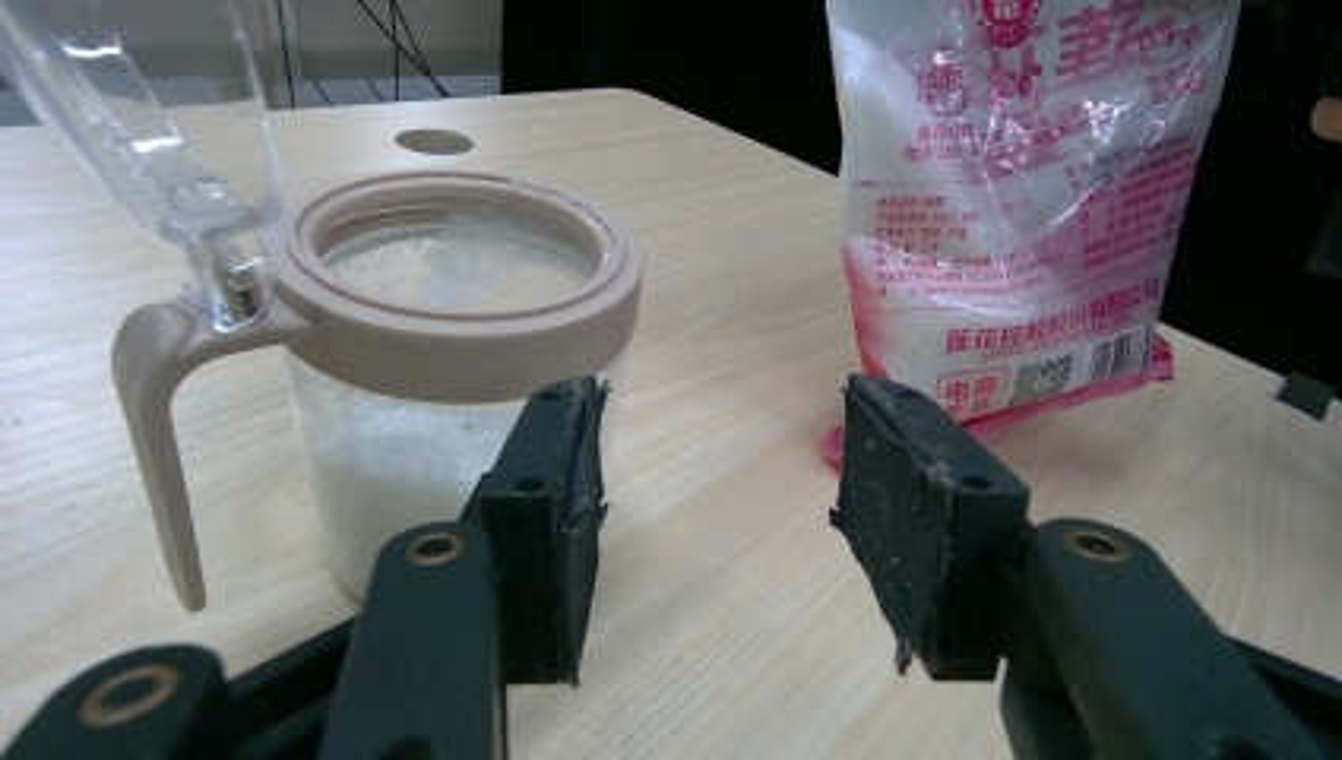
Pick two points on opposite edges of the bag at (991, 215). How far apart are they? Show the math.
True size ≈ 11.8 cm
Endpoints: (843, 215), (1182, 215)
Size in pixels = 1182 − 843 = 339 px
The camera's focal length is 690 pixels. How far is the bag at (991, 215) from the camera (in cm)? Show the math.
Distance from the camera = focal length × true size ÷ size in pixels = 690 × 11.8 ÷ 339 = 24.0 cm
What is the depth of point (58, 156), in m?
0.343
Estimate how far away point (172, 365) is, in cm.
11.3
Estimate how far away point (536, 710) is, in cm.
16.0
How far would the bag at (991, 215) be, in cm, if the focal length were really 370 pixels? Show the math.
Distance from the camera = focal length × true size ÷ size in pixels = 370 × 11.8 ÷ 339 = 12.9 cm
